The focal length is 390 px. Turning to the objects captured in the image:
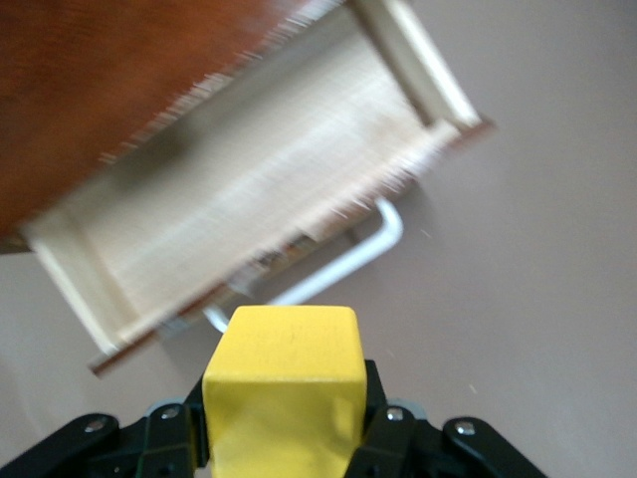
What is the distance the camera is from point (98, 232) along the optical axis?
36.3 centimetres

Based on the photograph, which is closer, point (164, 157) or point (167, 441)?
point (167, 441)

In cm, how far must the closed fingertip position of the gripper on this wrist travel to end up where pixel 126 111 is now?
20.9

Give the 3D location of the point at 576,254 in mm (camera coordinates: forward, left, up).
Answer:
(433, -290, -16)

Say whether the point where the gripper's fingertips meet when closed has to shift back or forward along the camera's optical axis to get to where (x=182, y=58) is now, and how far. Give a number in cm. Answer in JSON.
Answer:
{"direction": "forward", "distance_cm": 8.1}

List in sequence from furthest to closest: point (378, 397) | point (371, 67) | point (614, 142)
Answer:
point (614, 142) → point (371, 67) → point (378, 397)

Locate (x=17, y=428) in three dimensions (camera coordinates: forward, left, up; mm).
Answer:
(485, 385, -238)

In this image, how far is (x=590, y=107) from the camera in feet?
1.40

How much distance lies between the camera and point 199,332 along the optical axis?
1.523ft

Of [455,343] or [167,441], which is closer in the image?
[167,441]

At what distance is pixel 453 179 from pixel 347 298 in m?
0.18

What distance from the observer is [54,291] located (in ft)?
1.56

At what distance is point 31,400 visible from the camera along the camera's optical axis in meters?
0.48

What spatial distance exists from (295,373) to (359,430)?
0.03 m

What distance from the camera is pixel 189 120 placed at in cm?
35.4

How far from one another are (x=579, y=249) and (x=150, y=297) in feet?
1.51

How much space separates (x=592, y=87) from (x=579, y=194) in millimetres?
120

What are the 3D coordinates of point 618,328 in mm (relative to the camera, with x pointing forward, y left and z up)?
(433, -338, -99)

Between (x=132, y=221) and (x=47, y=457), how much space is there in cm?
29.6

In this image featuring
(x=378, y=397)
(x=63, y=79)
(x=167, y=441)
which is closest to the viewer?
(x=167, y=441)

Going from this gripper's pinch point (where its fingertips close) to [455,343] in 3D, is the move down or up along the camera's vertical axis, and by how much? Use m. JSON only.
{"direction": "down", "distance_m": 0.059}

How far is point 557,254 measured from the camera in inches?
17.09

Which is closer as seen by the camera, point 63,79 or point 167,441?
point 167,441

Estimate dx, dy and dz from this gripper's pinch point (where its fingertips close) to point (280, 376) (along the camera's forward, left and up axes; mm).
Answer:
(-49, 1, 19)

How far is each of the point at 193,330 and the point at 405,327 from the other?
0.25m

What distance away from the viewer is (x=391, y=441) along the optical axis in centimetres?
10.2

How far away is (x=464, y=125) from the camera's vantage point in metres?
0.27
